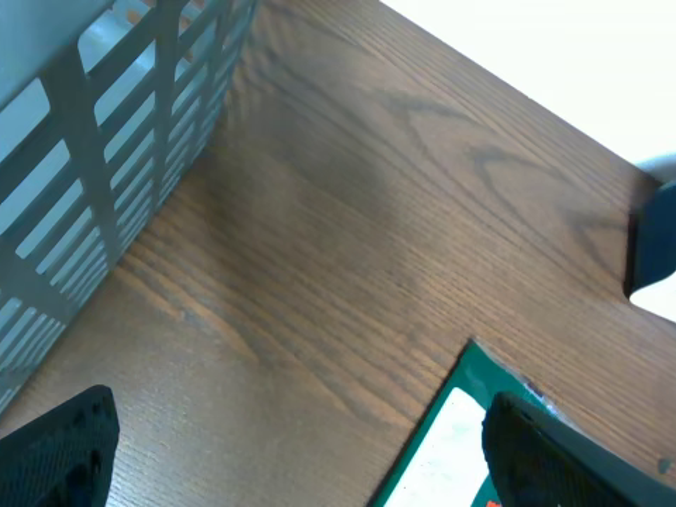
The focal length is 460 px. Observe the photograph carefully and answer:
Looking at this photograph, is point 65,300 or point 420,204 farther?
point 420,204

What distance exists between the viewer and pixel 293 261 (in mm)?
343

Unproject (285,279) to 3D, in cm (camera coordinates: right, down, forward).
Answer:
(-4.0, 1.9, 33.7)

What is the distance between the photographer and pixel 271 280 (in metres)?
0.333

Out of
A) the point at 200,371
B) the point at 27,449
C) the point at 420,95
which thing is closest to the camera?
the point at 27,449

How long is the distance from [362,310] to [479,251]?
0.404 ft

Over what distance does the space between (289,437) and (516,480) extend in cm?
24.5

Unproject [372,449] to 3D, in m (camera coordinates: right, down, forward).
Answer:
(0.024, 0.138, 0.324)

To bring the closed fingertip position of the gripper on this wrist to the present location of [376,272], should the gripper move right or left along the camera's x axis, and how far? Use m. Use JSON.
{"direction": "right", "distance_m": 0.039}

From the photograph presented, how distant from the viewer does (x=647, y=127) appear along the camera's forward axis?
0.455m

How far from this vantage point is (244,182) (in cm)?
34.8

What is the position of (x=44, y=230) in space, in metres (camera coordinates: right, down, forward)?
(-0.087, -0.007, 0.128)

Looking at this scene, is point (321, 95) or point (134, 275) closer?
point (134, 275)

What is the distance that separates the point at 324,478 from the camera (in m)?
0.308

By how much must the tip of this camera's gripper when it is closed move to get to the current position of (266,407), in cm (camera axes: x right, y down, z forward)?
(-3.9, 7.1, 21.3)

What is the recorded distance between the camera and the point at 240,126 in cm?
36.0

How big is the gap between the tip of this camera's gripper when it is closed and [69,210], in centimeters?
9.7

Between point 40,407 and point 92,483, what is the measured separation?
0.742 ft

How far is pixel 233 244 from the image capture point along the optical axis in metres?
0.331

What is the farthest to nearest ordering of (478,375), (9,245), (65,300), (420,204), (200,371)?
(420,204), (478,375), (200,371), (65,300), (9,245)

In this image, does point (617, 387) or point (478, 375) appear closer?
point (478, 375)

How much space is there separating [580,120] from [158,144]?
434mm

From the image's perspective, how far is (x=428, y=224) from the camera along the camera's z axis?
0.394m

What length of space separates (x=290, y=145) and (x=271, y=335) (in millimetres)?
154

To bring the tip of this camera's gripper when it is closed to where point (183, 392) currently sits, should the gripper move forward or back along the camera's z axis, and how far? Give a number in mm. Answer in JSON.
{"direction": "forward", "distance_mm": 197}

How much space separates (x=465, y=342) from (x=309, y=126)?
217 mm

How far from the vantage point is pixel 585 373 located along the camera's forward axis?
1.326 feet
